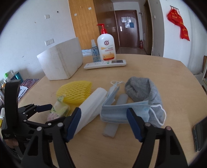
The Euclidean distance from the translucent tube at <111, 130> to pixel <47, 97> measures 266 mm.
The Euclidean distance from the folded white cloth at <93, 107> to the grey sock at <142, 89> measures 107 mm.
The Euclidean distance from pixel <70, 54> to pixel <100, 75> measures 171 mm.
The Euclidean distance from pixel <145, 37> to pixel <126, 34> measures 1036 mm.
